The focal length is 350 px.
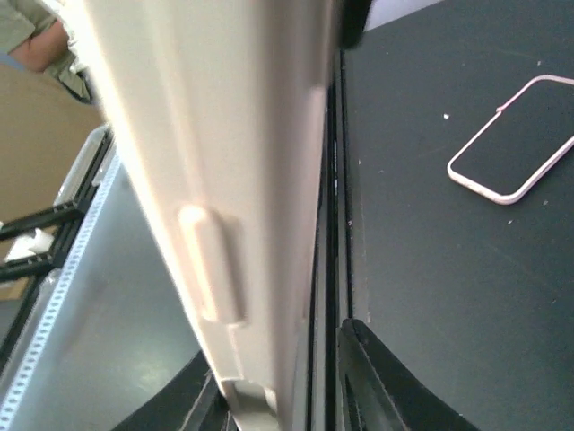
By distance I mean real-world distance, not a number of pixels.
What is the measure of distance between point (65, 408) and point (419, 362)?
1.450 feet

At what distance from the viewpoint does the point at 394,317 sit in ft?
1.058

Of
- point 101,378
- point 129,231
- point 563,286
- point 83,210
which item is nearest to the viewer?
point 563,286

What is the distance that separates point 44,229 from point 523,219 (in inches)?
32.99

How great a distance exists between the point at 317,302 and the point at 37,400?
427mm

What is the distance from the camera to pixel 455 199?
0.356 m

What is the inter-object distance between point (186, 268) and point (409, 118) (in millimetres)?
448

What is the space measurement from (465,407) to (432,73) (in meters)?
0.395

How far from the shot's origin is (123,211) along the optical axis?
634 mm

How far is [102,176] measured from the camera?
2.461 ft

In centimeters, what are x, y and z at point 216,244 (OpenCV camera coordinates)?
(-0.8, 0.4, 4.4)

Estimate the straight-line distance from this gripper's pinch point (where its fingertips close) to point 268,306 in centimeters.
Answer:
4.7

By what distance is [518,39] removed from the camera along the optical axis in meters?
0.427

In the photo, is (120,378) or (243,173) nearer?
(243,173)

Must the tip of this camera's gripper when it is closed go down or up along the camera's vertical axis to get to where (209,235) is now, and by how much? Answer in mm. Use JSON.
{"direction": "up", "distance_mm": 31}

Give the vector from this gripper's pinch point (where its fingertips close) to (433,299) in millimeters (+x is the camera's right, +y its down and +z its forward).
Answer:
(133, 41, 219)

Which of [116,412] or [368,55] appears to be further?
[368,55]

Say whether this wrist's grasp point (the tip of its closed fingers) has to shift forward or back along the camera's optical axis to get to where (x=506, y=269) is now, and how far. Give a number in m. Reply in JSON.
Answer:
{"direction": "forward", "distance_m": 0.204}

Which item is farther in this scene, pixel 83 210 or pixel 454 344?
pixel 83 210

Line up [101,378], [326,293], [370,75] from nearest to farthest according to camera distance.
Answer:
[326,293], [101,378], [370,75]

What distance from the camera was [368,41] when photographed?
1.859ft

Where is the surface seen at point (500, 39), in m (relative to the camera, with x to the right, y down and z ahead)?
(0.275, -0.224, 0.441)

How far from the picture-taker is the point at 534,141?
1.104 feet

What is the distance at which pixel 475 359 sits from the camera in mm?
276

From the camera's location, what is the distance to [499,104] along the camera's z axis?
39.0cm

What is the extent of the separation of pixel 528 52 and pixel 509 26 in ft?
0.200

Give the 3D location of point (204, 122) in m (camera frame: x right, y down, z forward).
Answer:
(-0.008, -0.010, 0.036)
